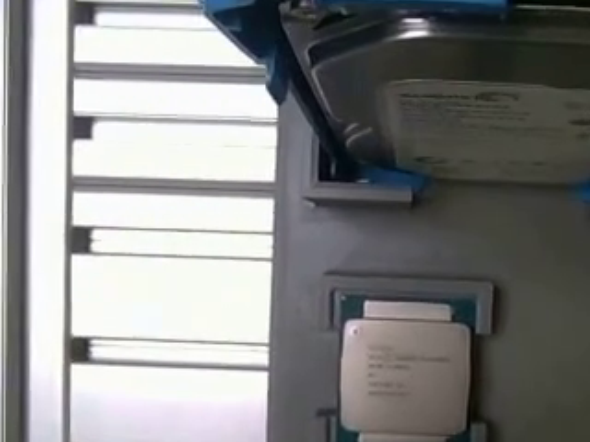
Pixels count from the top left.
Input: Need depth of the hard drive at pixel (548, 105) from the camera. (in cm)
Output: 13.6 centimetres
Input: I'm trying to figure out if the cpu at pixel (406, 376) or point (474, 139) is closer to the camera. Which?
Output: point (474, 139)
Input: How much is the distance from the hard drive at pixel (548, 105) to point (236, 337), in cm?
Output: 15.7 centimetres
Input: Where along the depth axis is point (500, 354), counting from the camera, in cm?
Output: 24.0 centimetres
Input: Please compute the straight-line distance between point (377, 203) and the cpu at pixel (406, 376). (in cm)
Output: 5.7 centimetres
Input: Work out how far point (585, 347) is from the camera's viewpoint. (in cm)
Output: 23.5 centimetres
